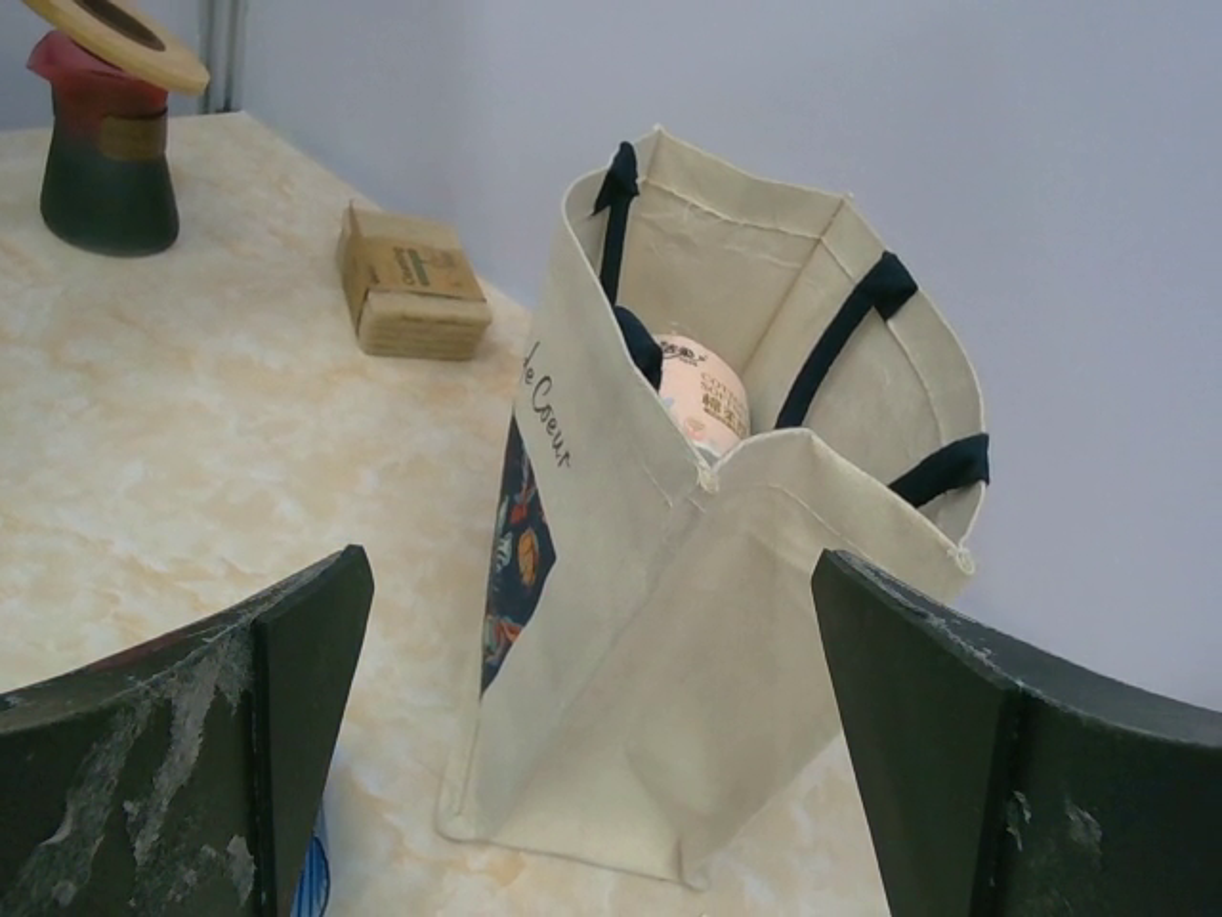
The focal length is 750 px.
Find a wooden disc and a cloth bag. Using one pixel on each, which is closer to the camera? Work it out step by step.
Wooden disc: pixel (134, 42), depth ~ 46.8 cm
Cloth bag: pixel (652, 696), depth ~ 34.3 cm
Depths: 34.3 < 46.8
Closer to the camera: cloth bag
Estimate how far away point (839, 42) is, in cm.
53.2
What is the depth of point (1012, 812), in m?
0.079
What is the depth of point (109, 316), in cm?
51.5
